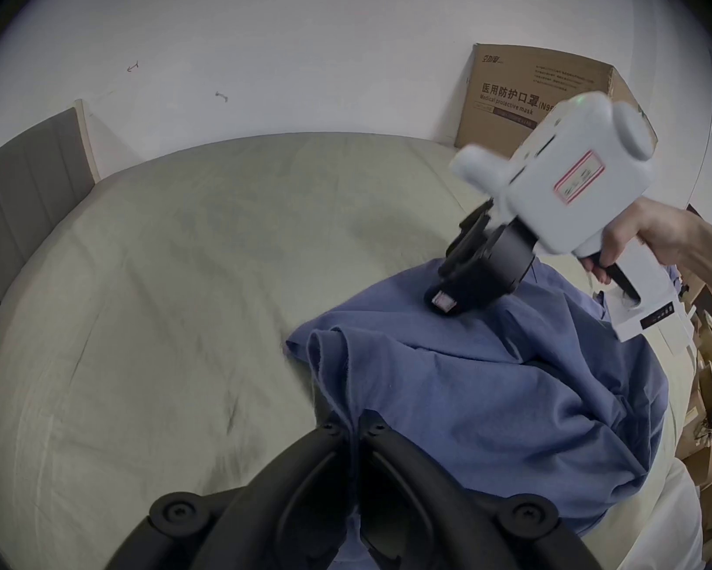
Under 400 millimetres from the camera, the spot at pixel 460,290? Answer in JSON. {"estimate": true}
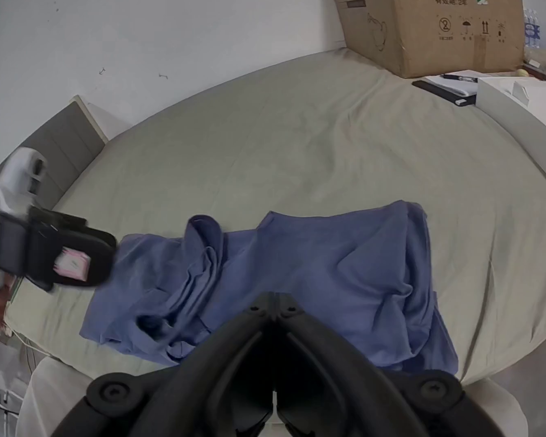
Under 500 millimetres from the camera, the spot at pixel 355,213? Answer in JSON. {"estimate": true}
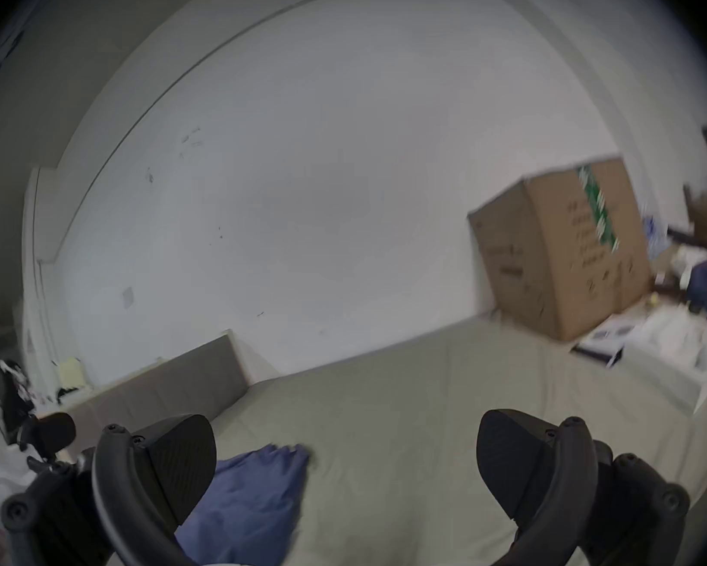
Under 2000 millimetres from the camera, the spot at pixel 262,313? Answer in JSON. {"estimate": true}
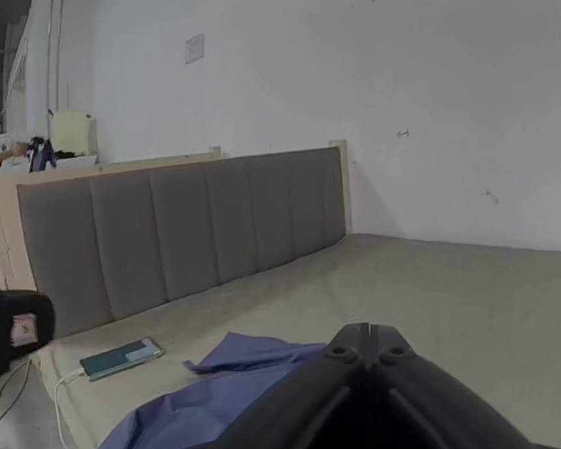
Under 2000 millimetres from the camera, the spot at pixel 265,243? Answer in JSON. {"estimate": true}
